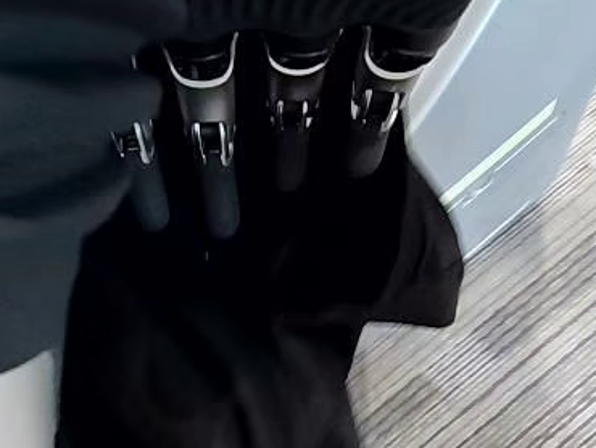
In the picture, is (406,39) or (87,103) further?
(406,39)

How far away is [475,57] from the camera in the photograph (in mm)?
193

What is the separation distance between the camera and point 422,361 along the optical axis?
37.7 cm

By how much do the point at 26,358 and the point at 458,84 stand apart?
178 mm

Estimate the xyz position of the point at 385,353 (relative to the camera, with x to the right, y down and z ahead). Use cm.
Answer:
(6.7, 9.9, 38.3)

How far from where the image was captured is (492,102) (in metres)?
0.230

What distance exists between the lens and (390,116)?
0.136m

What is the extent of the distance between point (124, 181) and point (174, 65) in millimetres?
54

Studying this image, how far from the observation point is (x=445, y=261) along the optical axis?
8.46 inches

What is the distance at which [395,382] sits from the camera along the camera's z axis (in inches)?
14.63

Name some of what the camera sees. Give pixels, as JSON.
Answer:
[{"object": "floor", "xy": [448, 443]}]

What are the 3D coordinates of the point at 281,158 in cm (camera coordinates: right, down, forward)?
(-0.5, -1.7, 14.4)

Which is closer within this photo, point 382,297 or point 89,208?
point 89,208

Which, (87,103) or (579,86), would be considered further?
(579,86)

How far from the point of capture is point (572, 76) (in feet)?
0.943

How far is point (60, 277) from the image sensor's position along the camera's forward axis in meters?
0.058

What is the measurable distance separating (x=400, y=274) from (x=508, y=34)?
3.59 inches

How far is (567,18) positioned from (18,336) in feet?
0.777
